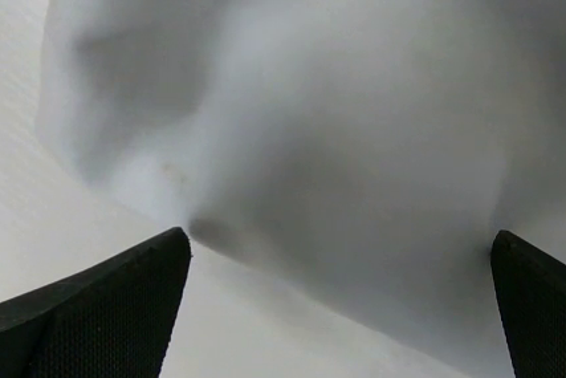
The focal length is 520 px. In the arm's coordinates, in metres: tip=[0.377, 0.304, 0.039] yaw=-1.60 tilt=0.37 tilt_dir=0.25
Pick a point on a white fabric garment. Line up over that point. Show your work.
White fabric garment: pixel (349, 68)
Where the gripper would land: (343, 221)
Gap right in the picture ≈ 0.003 m
Gap up in the picture ≈ 0.046 m
Picture right, in the arm's axes = (cos(yaw), sin(yaw)) = (cos(-1.60), sin(-1.60)) = (-0.029, -1.000)
Picture up, in the arm's axes = (-sin(yaw), cos(yaw)) = (1.000, -0.029)
Move = gap right * picture right + gap up * picture up = 0.003 * (-0.029, -1.000) + 0.046 * (1.000, -0.029) = (0.046, -0.004) m
New position = tip + move = (0.377, 0.304) + (0.046, -0.004) = (0.423, 0.300) m
Length of the move = sqrt(0.046^2 + (-0.004)^2) = 0.046 m
Lined up to begin with (within 0.02 m)? 0.046 >= 0.02, so no
